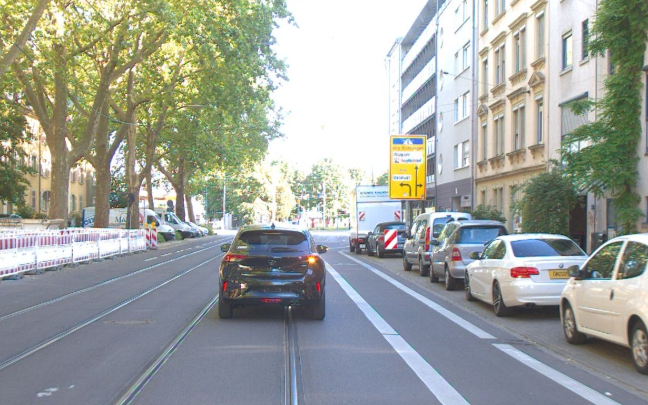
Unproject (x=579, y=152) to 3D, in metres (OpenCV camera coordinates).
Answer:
(7.88, -1.45, 26.37)

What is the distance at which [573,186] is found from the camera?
1099 inches

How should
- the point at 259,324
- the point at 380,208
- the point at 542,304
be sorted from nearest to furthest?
1. the point at 259,324
2. the point at 542,304
3. the point at 380,208

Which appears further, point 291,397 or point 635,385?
point 635,385

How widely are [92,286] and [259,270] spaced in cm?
794

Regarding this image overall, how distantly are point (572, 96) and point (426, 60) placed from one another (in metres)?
41.8

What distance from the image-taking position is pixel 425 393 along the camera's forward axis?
7702 mm

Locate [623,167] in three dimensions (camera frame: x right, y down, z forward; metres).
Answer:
(9.00, -1.01, 25.73)

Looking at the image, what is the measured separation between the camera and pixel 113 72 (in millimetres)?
41150

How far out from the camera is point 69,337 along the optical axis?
426 inches

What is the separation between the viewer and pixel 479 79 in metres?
47.6

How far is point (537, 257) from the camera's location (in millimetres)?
14256

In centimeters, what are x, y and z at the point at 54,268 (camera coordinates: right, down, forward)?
(-839, 195, 2632)

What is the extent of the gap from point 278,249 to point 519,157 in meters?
28.2

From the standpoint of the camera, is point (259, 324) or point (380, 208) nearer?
point (259, 324)

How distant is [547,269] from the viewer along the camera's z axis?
14.3 meters

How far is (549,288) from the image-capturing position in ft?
46.3

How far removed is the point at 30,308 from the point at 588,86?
2202 cm

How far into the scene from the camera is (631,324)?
9716 millimetres

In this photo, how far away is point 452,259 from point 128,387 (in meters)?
13.2

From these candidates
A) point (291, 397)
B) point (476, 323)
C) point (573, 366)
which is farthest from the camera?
point (476, 323)

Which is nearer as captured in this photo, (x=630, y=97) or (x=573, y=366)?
(x=573, y=366)

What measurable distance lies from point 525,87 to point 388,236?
31.6 ft
